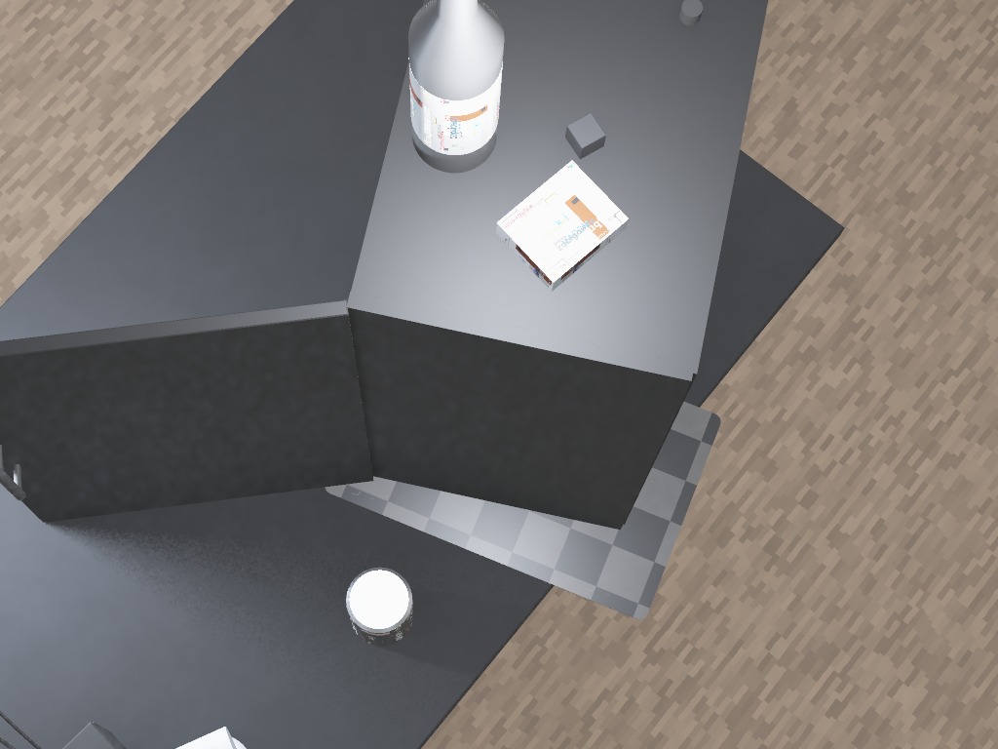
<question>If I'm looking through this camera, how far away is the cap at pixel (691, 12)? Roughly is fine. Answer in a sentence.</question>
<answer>That's 164cm.</answer>
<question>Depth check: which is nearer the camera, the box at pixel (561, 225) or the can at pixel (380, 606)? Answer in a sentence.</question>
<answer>It's the box.</answer>
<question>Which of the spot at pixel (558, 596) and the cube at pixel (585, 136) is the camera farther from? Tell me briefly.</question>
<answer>Farther: the spot at pixel (558, 596)</answer>
